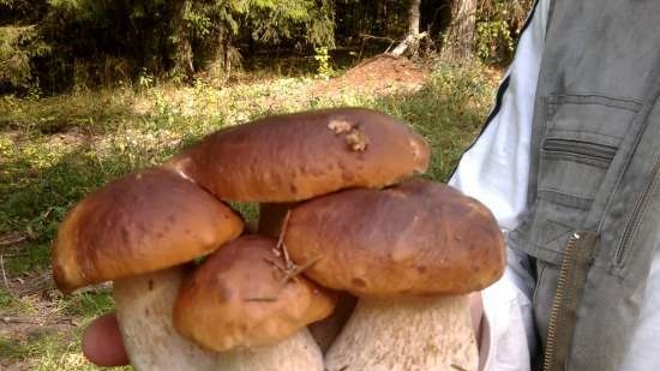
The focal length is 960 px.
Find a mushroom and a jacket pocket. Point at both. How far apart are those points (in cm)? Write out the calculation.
Mushroom: at (306, 166), depth ≈ 43.3 cm
Jacket pocket: at (571, 167), depth ≈ 57.5 cm
Gap in the image plane ≈ 15.5 cm
Depth gap = 57.5 − 43.3 = 14.2 cm
Straight-line distance = √(gap in the image plane² + depth gap²) = √(15.5² + 14.2²) = 21.0 cm
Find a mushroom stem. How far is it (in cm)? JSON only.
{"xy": [276, 355], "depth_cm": 45.4}
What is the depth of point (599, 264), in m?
0.545
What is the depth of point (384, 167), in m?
0.447
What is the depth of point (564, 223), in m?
0.573
